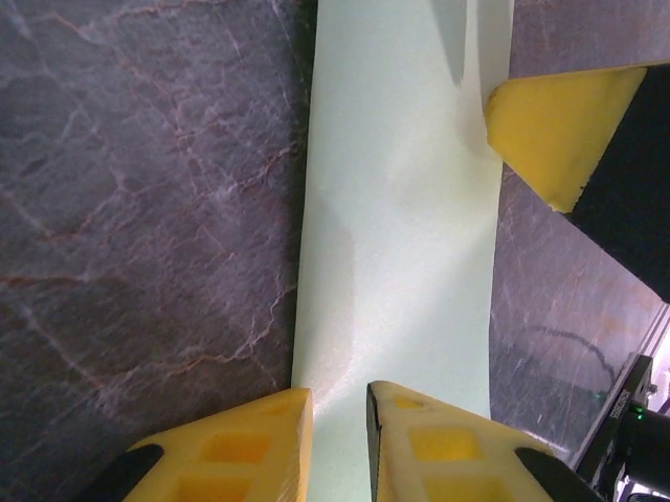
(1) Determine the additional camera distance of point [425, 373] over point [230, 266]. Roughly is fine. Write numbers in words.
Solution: two inches
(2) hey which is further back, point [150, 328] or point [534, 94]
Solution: point [534, 94]
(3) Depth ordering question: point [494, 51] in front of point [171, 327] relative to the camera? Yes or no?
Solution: no
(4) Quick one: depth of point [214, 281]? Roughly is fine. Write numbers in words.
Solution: three inches
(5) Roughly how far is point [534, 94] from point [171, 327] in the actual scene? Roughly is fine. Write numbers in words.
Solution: four inches
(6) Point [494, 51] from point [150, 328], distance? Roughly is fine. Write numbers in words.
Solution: five inches
